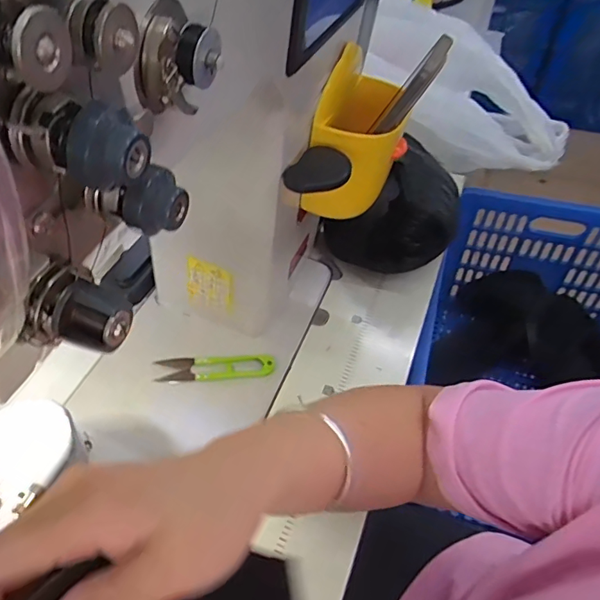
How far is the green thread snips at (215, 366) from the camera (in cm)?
51.5
